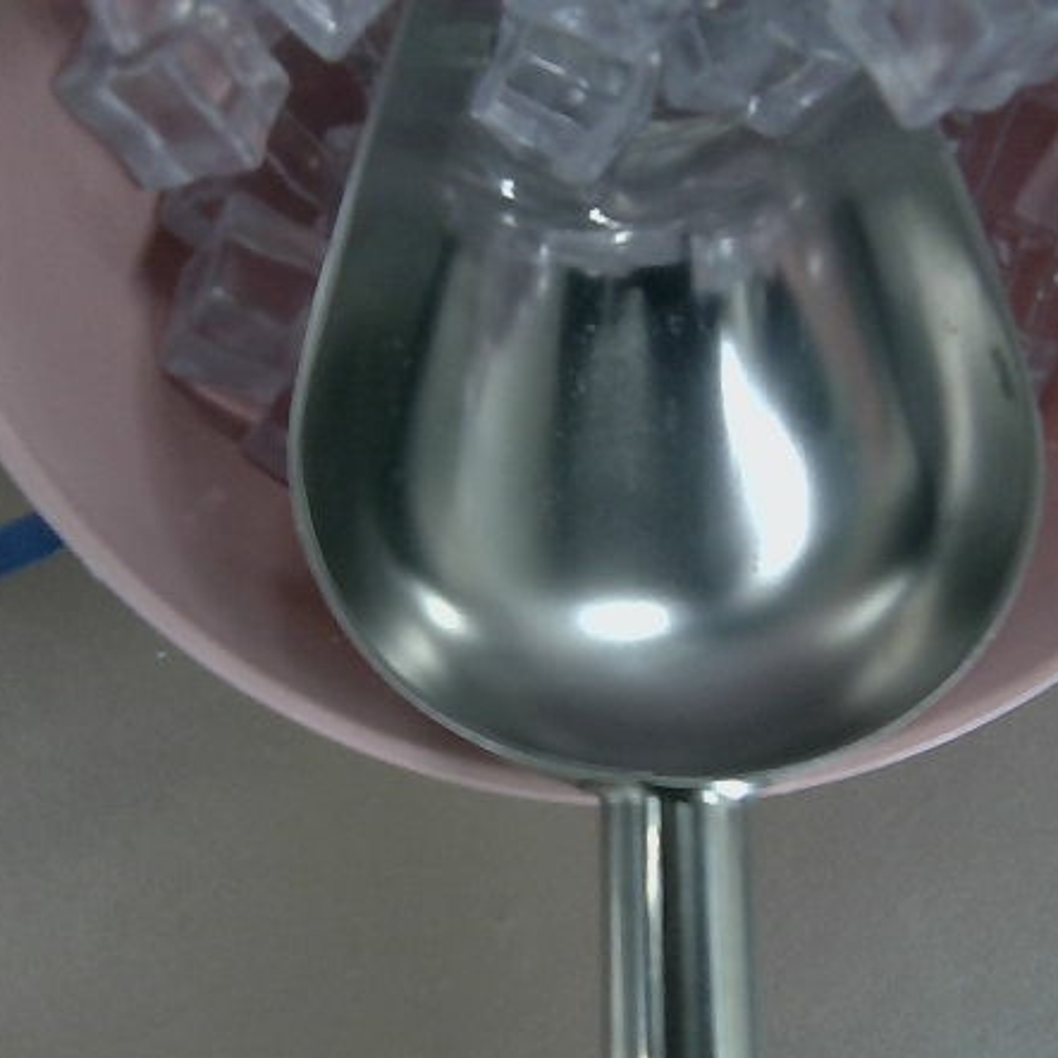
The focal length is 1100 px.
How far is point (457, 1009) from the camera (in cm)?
28.3
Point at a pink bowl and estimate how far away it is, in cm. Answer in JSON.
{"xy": [15, 228], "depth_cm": 16.0}
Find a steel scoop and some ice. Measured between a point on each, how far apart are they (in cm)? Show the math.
Steel scoop: pixel (667, 464), depth ≈ 16.2 cm
Ice: pixel (185, 108), depth ≈ 16.9 cm
Offset across the image ≈ 9.2 cm
Depth offset = 16.9 - 16.2 = 0.7 cm
Straight-line distance = √(offset across the image² + depth offset²) = √(9.2² + 0.7²) = 9.2 cm
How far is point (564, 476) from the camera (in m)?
0.16
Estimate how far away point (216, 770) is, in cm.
26.2
